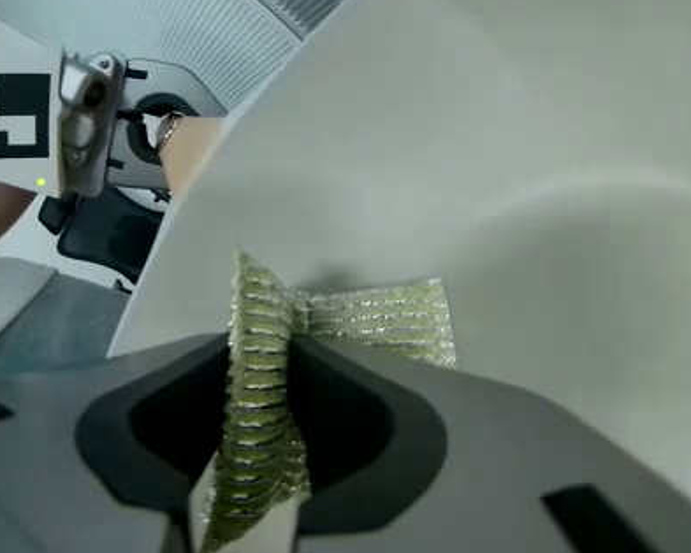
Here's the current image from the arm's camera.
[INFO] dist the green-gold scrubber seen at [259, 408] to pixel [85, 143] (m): 0.194
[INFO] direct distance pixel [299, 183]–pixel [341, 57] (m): 0.062
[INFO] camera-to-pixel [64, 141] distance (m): 0.096
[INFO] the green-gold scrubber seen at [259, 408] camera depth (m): 0.096
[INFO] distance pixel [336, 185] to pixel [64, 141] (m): 0.186
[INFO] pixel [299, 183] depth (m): 0.117
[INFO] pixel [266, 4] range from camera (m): 0.462
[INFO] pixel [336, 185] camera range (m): 0.119
